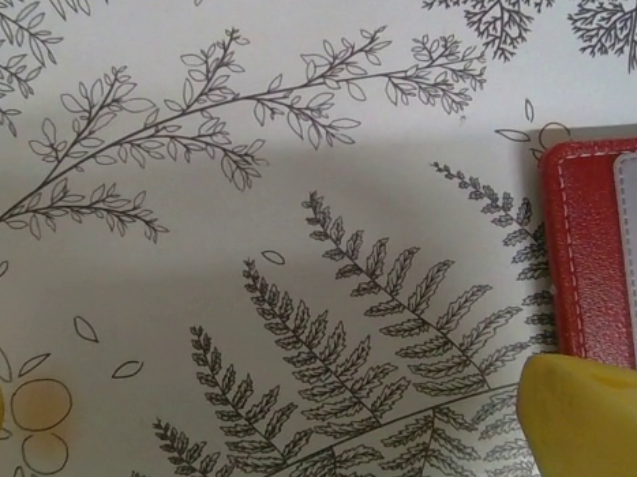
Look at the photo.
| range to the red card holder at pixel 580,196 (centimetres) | 11 |
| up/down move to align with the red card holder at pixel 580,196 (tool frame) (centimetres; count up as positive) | 2 |
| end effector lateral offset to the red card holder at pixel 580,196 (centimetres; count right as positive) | 7 |
